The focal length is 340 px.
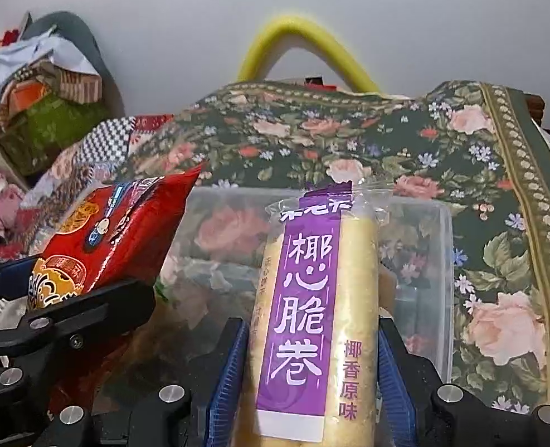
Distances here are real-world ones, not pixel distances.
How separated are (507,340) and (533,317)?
26 millimetres

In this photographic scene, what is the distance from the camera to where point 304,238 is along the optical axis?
0.407ft

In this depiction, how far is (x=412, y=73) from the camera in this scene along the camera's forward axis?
1144 millimetres

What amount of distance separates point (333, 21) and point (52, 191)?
3.580 ft

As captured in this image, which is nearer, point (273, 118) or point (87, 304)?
point (87, 304)

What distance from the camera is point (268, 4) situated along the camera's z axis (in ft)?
3.576

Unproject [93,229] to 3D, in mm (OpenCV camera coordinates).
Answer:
(-81, 2, 139)

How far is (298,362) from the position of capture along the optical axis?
97 millimetres

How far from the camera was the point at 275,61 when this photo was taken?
1.249 metres

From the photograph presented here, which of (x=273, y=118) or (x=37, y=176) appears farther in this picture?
(x=37, y=176)

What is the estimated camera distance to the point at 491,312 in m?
0.182

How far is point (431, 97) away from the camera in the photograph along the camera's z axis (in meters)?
0.407

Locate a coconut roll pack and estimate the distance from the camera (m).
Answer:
(311, 350), 0.098 m

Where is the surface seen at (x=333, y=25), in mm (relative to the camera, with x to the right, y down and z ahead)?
(195, -721, 1094)

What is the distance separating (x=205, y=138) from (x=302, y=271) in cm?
31.5

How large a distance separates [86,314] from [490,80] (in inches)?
55.91

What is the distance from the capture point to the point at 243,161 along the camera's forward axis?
34.4cm

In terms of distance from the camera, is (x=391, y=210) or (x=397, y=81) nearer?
(x=391, y=210)

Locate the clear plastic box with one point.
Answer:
(434,266)
